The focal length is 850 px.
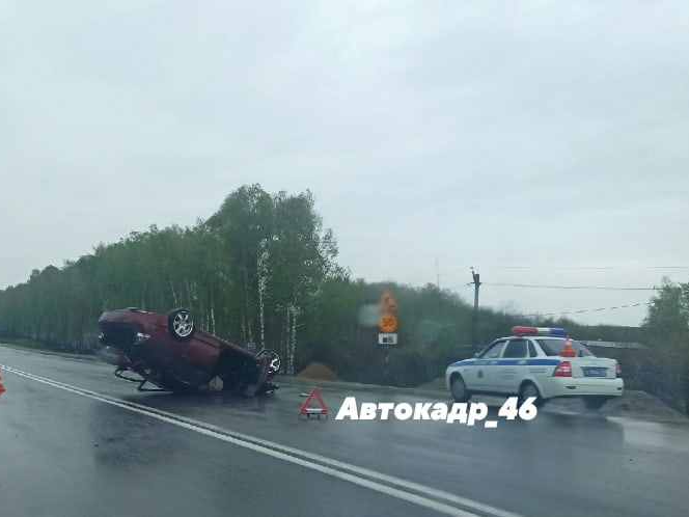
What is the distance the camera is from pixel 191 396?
71.6ft

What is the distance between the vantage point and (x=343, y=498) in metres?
8.04

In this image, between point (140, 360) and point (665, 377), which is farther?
point (665, 377)

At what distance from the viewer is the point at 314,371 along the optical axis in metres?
45.4

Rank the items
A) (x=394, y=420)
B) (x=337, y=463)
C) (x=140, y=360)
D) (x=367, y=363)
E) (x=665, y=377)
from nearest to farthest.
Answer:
(x=337, y=463)
(x=394, y=420)
(x=140, y=360)
(x=665, y=377)
(x=367, y=363)

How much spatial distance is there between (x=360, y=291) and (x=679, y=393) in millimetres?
31173

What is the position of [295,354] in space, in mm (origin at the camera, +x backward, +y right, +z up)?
(-53733, -3109, -6060)

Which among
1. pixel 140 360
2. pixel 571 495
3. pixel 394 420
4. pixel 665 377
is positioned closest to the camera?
pixel 571 495

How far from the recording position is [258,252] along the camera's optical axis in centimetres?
5251

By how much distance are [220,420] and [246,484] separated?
6.51m

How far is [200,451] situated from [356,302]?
4381 cm

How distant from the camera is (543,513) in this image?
735 cm

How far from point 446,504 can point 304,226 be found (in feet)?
151

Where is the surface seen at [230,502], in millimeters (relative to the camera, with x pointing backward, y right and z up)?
(-7853, -1045, -2249)

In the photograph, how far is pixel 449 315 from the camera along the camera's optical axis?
44.7m

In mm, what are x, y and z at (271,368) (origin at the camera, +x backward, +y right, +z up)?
(-22328, -1916, -2870)

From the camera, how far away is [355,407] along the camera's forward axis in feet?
60.4

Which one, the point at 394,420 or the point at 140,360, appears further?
the point at 140,360

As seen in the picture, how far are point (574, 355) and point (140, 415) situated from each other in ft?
27.5

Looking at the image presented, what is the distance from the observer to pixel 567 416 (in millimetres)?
16385

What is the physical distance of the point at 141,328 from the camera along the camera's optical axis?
67.2 ft

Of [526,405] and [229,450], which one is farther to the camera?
[526,405]

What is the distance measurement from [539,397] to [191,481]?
9356 millimetres
